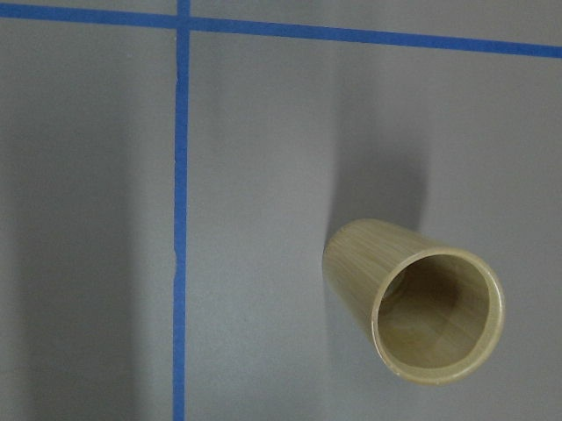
The vector from the surface at x=213, y=265 to the tan bamboo cup located at x=421, y=309 has a length of 7 in.
The estimated distance from the surface at x=285, y=214 to the surface at x=110, y=128 is 6 in.
The distance between the lens and the surface at x=110, y=128 is 13 in.
The estimated depth of the surface at x=213, y=265 from the camera is 13 in.
The surface at x=179, y=407 sits 14 in from the camera.
